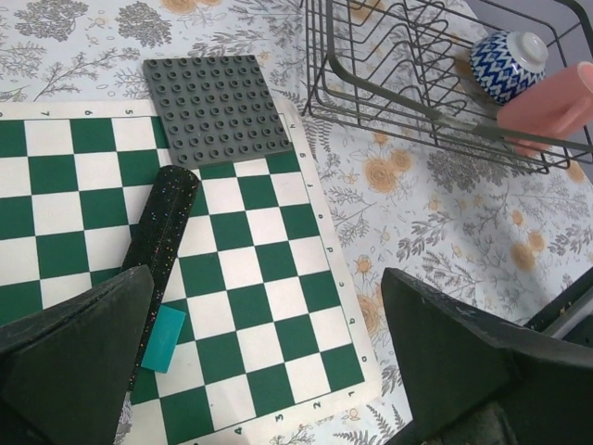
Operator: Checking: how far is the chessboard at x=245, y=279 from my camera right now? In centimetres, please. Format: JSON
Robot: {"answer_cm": 36.9}
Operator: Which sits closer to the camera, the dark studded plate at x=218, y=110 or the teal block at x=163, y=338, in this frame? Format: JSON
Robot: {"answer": "teal block"}
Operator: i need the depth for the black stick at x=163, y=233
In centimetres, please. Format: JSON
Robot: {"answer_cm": 31.8}
